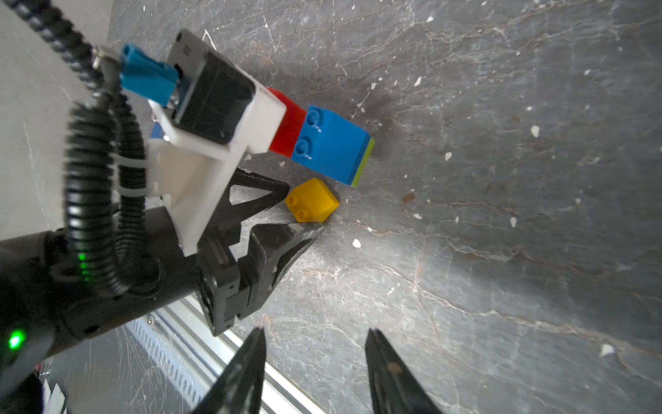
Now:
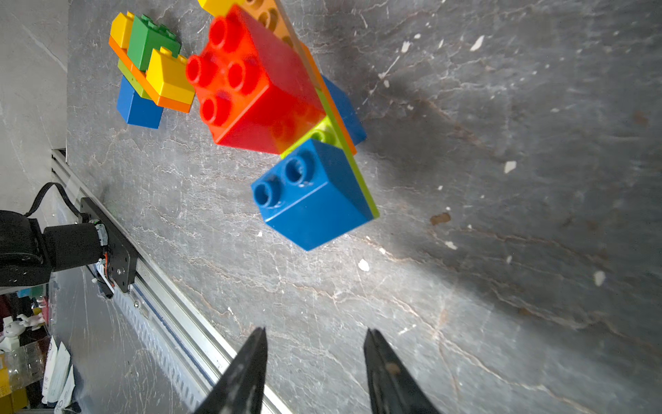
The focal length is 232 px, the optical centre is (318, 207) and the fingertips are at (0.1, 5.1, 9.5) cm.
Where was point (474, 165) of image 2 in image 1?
[426, 157]
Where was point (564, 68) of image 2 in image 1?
[470, 93]
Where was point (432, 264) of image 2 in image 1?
[406, 232]
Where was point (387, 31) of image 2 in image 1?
[360, 77]
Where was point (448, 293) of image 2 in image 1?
[420, 253]
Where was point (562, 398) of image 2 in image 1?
[507, 316]
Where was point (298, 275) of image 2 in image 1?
[304, 262]
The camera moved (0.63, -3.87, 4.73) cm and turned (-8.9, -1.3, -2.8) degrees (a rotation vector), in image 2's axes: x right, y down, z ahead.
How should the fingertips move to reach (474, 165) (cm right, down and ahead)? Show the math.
In image 1: (426, 157)
Lens distortion: small
Corrected for the turn = (426, 157) rotated by (8.9, 1.3, 2.8) degrees = (441, 123)
Parallax in y = 123 − 165 = -42 px
Pixels from centre = 123 − 207 = -84 px
Depth = (focal length × move down − pixels from centre × move ahead) ÷ parallax = (232 × (-3.87) − (-84) × 4.73) ÷ (-42) = (-897.84 − (-397.32)) ÷ (-42) = -500.52 ÷ (-42) = 11.9 cm
Right of the camera ≈ 8.0 cm
Down from the camera ≈ -2.0 cm
From the fingertips = (right, down, depth) − fingertips = (8.0, -2.0, 11.9) − (0.1, 5.1, 9.5) = (7.9, -7.1, 2.4) cm
If I closed now, would that point be between the fingertips? no
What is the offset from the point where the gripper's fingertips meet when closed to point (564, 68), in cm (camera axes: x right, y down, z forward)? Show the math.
In image 1: (470, 93)
Lens distortion: small
Corrected for the turn = (470, 93) rotated by (8.9, 1.3, 2.8) degrees = (500, 51)
Parallax in x = 500 − 564 = -64 px
Pixels from centre = 500 − 318 = 182 px
Depth = (focal length × move right − pixels from centre × move ahead) ÷ parallax = (232 × 0.63 − 182 × 4.73) ÷ (-64) = (146.16 − 860.86) ÷ (-64) = -714.7 ÷ (-64) = 11.2 cm
Right of the camera ≈ 11.9 cm
Down from the camera ≈ -6.3 cm
From the fingertips = (right, down, depth) − fingertips = (11.9, -6.3, 11.2) − (0.1, 5.1, 9.5) = (11.8, -11.4, 1.7) cm
If I closed now, would that point be between the fingertips? no
